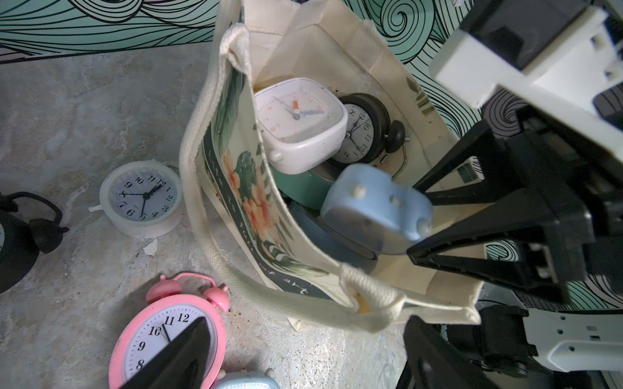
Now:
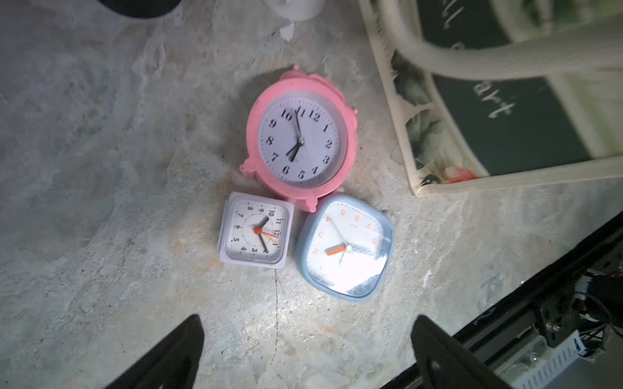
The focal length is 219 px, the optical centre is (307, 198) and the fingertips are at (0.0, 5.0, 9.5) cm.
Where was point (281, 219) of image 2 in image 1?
out of view
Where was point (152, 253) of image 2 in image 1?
out of view
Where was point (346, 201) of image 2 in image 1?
[230, 384]
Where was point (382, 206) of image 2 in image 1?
[271, 357]
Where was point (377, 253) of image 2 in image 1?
out of view
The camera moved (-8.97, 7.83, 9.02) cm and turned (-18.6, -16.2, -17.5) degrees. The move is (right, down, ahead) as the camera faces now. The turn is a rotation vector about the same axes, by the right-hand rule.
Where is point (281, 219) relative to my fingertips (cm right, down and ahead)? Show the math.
Same point in image 1: out of view, so can't triangulate
Estimated depth ≈ 21.9 cm
Right of the camera = (x - centre x) · depth / focal length = (281 - 307) · 21.9 / 219 = -2.6 cm
Down from the camera = (y - centre y) · depth / focal length = (219 - 198) · 21.9 / 219 = 2.1 cm
Offset = (right, down, depth) - fingertips = (-2.6, 2.1, 21.9) - (0.0, 5.0, 9.5) = (-2.6, -2.9, 12.4) cm
Is that point where the fingertips would close? no
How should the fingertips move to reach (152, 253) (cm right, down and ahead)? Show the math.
Same point in image 1: out of view, so can't triangulate
Estimated depth ≈ 20.9 cm
Right of the camera ≈ -14.8 cm
Down from the camera ≈ 4.9 cm
Offset = (right, down, depth) - fingertips = (-14.8, 4.9, 20.9) - (0.0, 5.0, 9.5) = (-14.8, -0.1, 11.4) cm
Is that point where the fingertips would close? no
